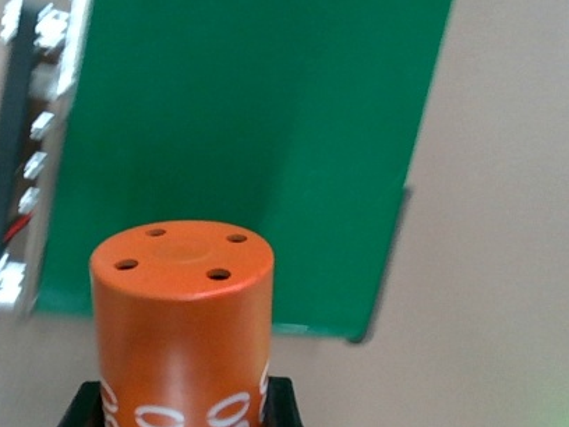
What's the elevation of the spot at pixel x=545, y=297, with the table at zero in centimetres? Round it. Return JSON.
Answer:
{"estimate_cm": 0}
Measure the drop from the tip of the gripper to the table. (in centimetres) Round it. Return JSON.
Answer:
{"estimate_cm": 13}
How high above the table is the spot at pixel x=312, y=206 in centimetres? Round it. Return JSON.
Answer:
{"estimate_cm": 7}
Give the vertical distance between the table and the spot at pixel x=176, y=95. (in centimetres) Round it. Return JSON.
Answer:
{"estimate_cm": 7}
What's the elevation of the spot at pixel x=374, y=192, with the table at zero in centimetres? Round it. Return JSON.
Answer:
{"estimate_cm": 7}
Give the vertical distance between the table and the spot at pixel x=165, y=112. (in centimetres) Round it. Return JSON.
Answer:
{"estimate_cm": 7}
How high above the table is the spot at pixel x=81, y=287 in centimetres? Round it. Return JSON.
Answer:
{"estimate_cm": 7}
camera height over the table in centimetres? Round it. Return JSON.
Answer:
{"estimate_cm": 27}
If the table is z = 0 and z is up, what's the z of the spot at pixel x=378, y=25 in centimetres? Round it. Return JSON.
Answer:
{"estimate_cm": 7}
